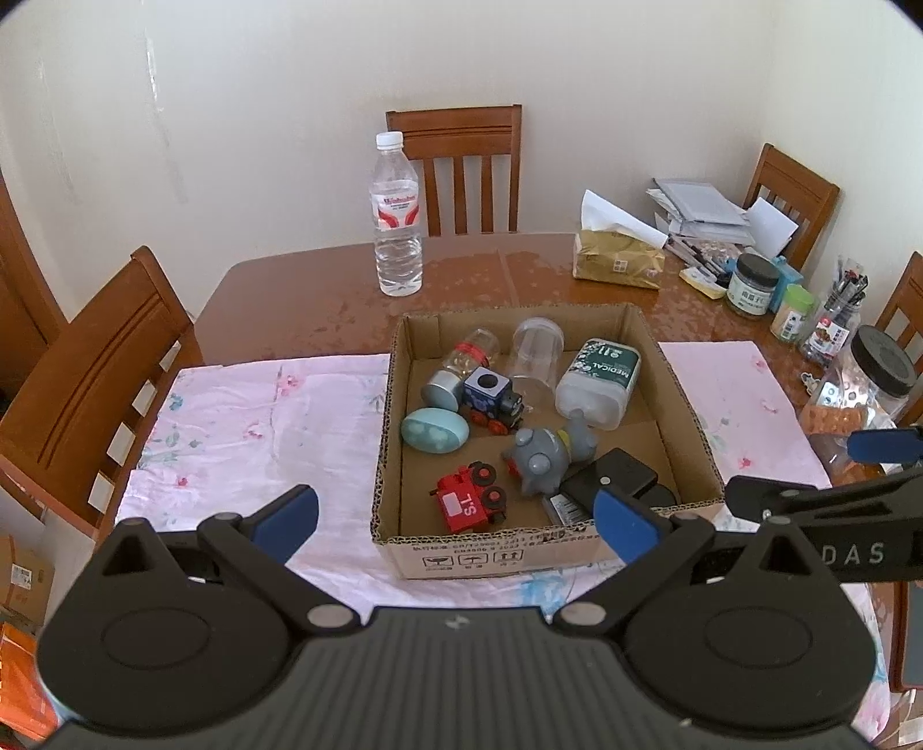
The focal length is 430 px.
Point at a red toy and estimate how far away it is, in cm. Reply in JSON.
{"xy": [469, 495], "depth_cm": 31.4}
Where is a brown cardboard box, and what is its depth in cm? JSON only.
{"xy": [661, 431], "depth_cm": 36.6}
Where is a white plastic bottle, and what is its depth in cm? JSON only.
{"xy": [396, 188], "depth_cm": 46.9}
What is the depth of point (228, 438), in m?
0.41
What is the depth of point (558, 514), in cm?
31.8
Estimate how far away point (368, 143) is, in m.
1.11
